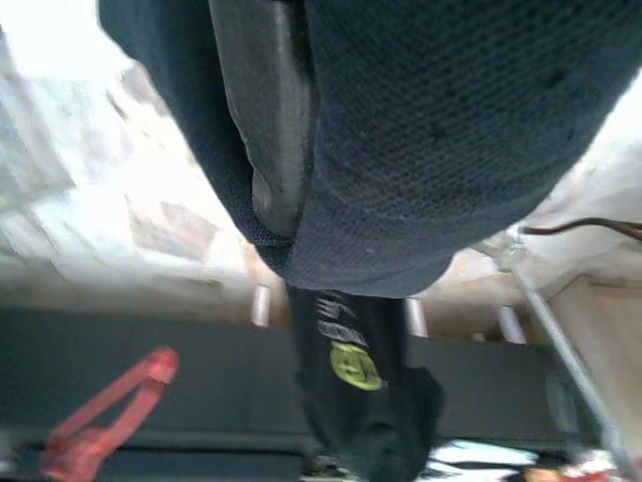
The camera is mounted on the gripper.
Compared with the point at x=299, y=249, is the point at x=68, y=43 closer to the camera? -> no
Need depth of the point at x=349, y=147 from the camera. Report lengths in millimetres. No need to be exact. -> approximately 64 millimetres
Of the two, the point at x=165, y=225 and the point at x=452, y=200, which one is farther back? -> the point at x=165, y=225
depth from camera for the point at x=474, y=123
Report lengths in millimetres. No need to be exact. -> approximately 53 millimetres
